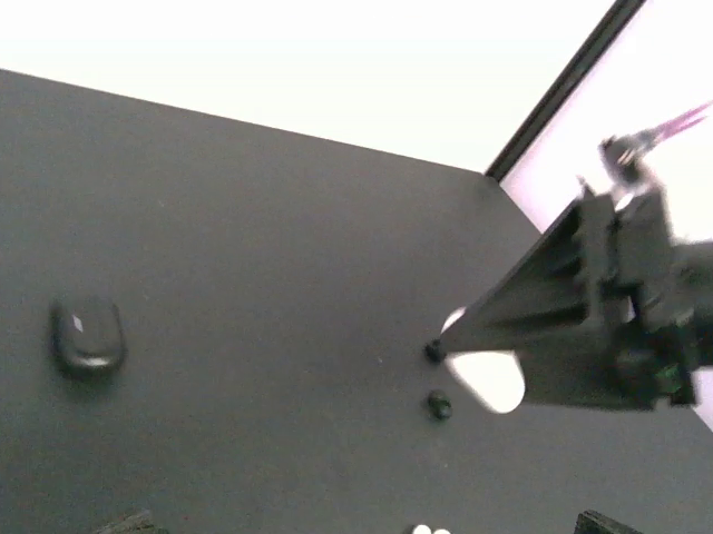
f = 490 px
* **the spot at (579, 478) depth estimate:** 45.2 centimetres
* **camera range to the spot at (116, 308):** 33.3 centimetres
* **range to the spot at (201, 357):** 35.9 centimetres
